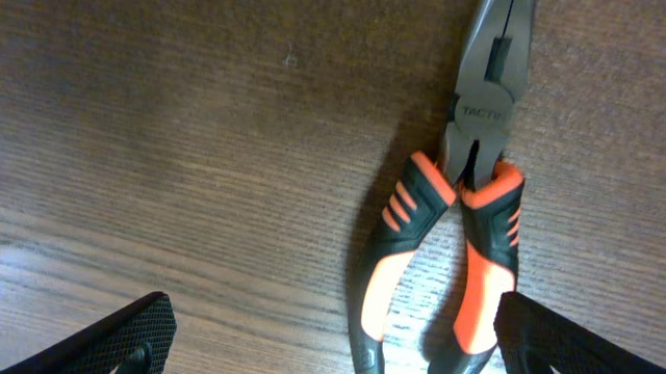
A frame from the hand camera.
1. depth check: the point at [159, 302] beyond the point at [383, 189]?
Nope
2. What's the camera's distance to the point at [592, 62], in centimeters? Reply in plain English.
Its depth is about 10.2 centimeters.
3. Between the point at [159, 302] and the point at [630, 273], how far is it, in centimeters? Reply in plain English.
~15.8 centimeters
4. Out of the point at [305, 247] and the point at [456, 84], which is closer in? Reply in plain English.
The point at [456, 84] is closest.
